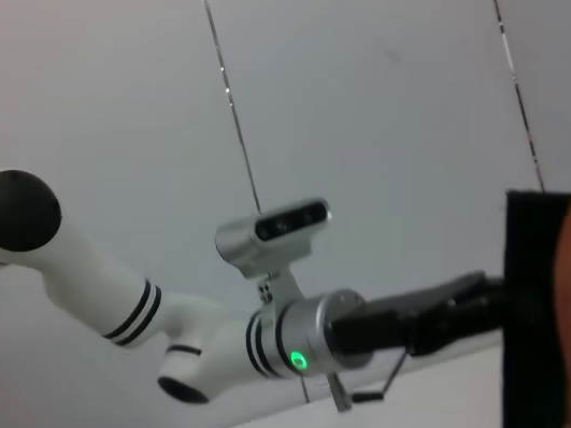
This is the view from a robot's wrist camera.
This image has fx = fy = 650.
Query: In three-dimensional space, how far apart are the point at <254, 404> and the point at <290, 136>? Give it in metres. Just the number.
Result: 0.362
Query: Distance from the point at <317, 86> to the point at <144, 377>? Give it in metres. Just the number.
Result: 0.449
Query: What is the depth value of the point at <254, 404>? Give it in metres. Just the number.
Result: 0.874
